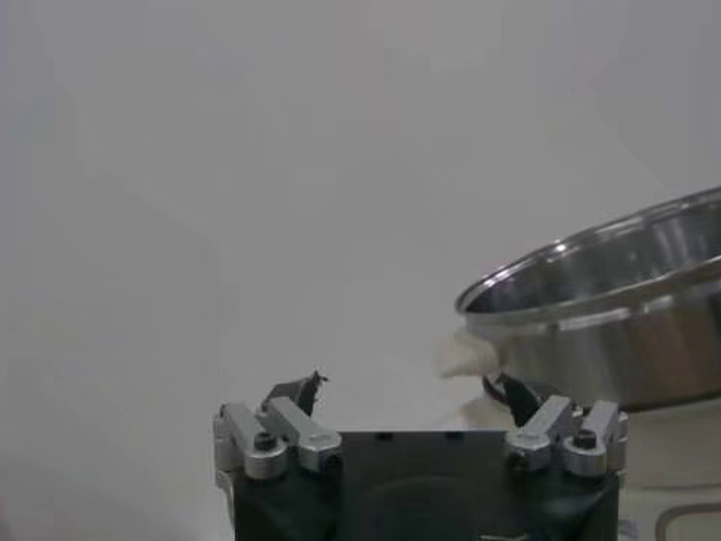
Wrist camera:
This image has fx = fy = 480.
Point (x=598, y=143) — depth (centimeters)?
73.5 cm
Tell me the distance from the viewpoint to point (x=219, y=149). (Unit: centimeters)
66.5 cm
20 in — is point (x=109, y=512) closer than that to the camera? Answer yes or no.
no
